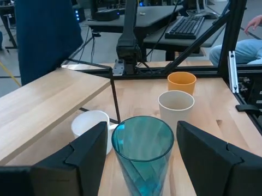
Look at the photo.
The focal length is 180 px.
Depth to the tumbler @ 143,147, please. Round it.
30 centimeters from the camera.
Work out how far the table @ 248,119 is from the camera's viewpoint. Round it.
About 50 centimeters.
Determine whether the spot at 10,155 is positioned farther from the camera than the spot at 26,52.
No
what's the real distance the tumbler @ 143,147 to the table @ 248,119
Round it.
The distance is about 37 centimeters.
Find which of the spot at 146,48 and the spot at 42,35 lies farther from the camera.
My answer is the spot at 146,48.
